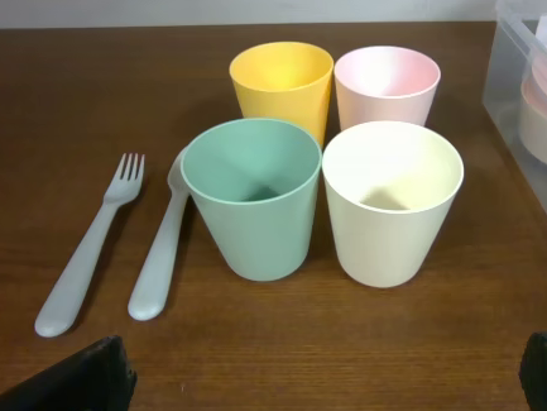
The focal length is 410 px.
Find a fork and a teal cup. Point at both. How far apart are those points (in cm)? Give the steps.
Fork: at (61, 306), depth ≈ 25.0 cm
Teal cup: at (252, 159), depth ≈ 27.0 cm
Offset in the image plane ≈ 14.7 cm
Depth offset = 27.0 - 25.0 = 2.0 cm
Distance = √(offset in the image plane² + depth offset²) = √(14.7² + 2.0²) = 14.8 cm
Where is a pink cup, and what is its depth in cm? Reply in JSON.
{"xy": [387, 76], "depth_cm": 33.2}
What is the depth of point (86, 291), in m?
0.268
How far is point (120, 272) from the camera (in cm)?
27.9
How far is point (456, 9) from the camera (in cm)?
56.1
